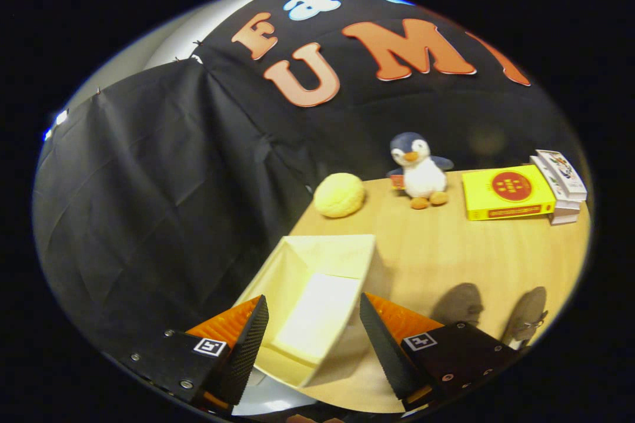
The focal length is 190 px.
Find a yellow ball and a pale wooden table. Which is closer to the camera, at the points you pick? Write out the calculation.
Yellow ball: pixel (339, 195), depth ≈ 55.9 cm
Pale wooden table: pixel (459, 258), depth ≈ 30.5 cm
Compare the depths: 30.5 < 55.9
Answer: pale wooden table
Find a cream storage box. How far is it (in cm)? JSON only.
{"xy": [318, 294], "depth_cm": 40.7}
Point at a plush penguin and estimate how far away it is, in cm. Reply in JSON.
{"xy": [421, 170], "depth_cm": 42.4}
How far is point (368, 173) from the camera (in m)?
0.84
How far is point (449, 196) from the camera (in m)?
0.44
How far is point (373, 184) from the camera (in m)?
0.68
